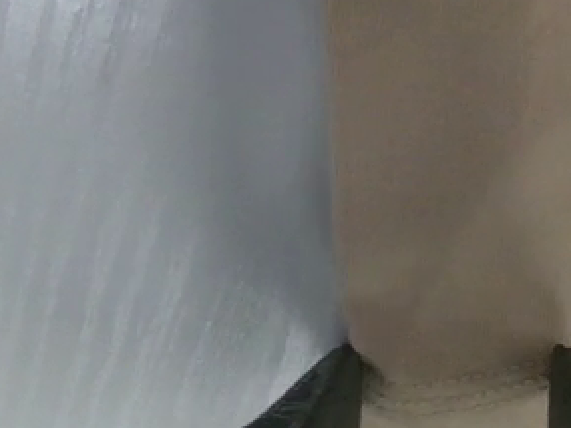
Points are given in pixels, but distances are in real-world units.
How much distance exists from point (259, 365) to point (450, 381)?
3.3cm

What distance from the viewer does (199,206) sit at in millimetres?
132

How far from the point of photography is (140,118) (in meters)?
0.123

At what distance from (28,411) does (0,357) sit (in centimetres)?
1.3

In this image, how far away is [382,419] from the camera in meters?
0.153

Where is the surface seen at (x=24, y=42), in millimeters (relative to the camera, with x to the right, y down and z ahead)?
(-32, -21, 117)

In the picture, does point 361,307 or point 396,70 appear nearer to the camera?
point 396,70

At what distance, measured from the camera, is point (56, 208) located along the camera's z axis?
13.3cm

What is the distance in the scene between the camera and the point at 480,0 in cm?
10.9

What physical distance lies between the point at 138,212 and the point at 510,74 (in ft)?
0.188

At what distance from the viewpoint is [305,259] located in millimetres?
137

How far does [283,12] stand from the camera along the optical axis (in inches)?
4.46

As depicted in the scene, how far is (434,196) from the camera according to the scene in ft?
0.410

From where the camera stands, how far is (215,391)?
0.509 feet

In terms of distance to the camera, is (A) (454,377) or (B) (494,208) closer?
(B) (494,208)

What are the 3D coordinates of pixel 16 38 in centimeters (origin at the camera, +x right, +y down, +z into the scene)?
(-3.3, -2.2, 11.7)

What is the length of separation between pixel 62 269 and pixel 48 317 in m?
0.011

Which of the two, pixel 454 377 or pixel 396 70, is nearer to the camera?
pixel 396 70

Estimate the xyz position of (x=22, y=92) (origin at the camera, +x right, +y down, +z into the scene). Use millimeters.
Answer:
(-33, -16, 122)

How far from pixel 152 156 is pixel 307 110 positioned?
0.075ft

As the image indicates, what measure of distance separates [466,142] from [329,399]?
1.59 inches
